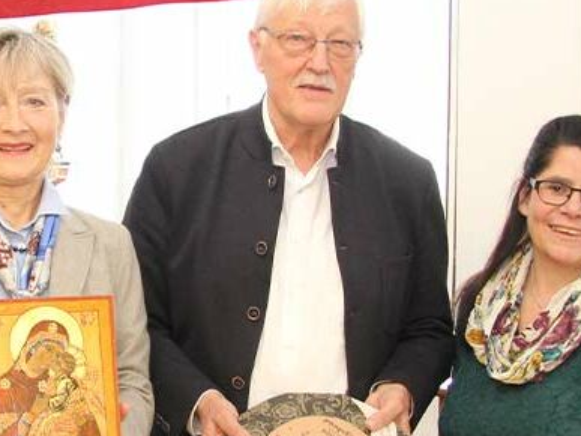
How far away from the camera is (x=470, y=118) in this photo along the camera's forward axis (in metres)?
3.47

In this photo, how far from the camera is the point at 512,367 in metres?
2.30

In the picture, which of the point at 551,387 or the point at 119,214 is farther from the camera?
the point at 119,214

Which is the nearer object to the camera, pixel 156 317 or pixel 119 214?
pixel 156 317

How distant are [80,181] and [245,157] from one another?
2.08 metres

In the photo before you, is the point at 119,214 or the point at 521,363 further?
the point at 119,214

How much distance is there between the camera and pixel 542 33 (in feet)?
10.9

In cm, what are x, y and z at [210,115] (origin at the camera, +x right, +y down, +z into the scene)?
(-26, -33, 416)

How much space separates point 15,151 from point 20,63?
14cm

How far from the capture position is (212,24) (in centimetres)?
410

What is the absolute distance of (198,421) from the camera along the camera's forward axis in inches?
88.6

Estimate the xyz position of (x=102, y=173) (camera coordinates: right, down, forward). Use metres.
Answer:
(-0.63, -0.15, 4.34)

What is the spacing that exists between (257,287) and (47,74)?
0.56m

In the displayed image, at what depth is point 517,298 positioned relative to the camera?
237 centimetres

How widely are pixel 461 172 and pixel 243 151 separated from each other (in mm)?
1190

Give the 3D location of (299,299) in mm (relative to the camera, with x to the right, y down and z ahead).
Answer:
(14, 148, 2347)

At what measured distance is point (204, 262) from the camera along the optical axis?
2.35m

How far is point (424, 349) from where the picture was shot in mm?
2436

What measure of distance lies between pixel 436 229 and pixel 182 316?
0.52 metres

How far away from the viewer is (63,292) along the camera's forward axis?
2041 millimetres

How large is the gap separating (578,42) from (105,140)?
5.56ft
